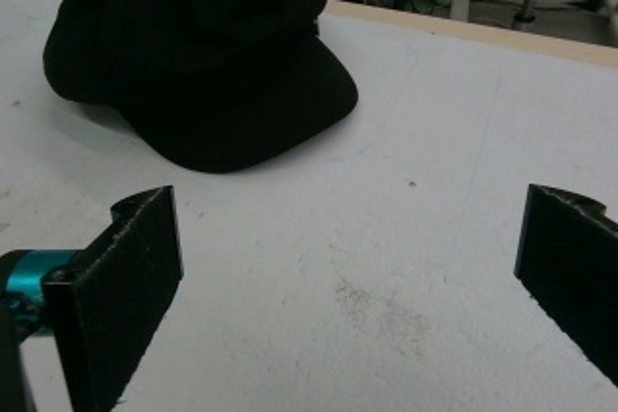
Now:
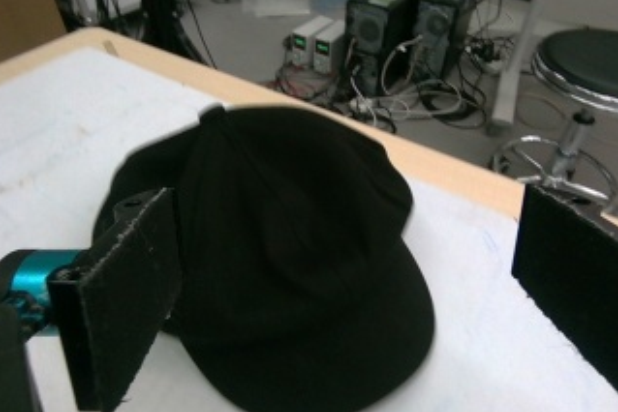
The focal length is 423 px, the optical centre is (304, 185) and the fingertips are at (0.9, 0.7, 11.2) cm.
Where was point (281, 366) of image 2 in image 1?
[219, 120]
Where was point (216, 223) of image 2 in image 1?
[147, 11]
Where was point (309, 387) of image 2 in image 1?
[244, 131]
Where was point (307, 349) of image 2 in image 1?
[241, 105]
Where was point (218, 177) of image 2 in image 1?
out of view
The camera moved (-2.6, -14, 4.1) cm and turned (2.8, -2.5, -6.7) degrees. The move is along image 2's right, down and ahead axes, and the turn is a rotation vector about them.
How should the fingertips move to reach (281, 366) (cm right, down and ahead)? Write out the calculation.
Match in image 1: (219, 120)
Lens distortion: small
With the camera's turn undone = (219, 120) rotated by (-2.8, 2.5, 6.7) degrees = (245, 133)
Parallax in y = 133 − 366 = -233 px
Pixels from centre = 133 − 185 = -52 px
Depth = (focal length × move down − pixels from centre × move ahead) / parallax = (423 × (-14) − (-52) × 4.1) / (-233) = (-5922 − (-213.2)) / (-233) = -5708.8 / (-233) = 24.5 cm
Right of the camera = (x − centre x) × depth / focal length = (281 − 304) × 24.5 / 423 = -1.3 cm
Down from the camera = (y − centre y) × depth / focal length = (366 − 185) × 24.5 / 423 = 10.5 cm
From the fingertips = (right, down, depth) − fingertips = (-1.3, 10.5, 24.5) − (0.9, 0.7, 11.2) = (-2.2, 9.8, 13.3) cm
Between the fingers? no
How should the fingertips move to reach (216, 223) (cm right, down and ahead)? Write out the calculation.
Match in image 1: (147, 11)
Lens distortion: small
With the camera's turn undone = (147, 11) rotated by (-2.8, 2.5, 6.7) degrees = (190, 22)
Parallax in y = 22 − 223 = -201 px
Pixels from centre = 22 − 185 = -163 px
Depth = (focal length × move down − pixels from centre × move ahead) / parallax = (423 × (-14) − (-163) × 4.1) / (-201) = (-5922 − (-668.3)) / (-201) = -5253.7 / (-201) = 26.1 cm
Right of the camera = (x − centre x) × depth / focal length = (216 − 304) × 26.1 / 423 = -5.4 cm
Down from the camera = (y − centre y) × depth / focal length = (223 − 185) × 26.1 / 423 = 2.3 cm
From the fingertips = (right, down, depth) − fingertips = (-5.4, 2.3, 26.1) − (0.9, 0.7, 11.2) = (-6.3, 1.6, 14.9) cm
Between the fingers? no
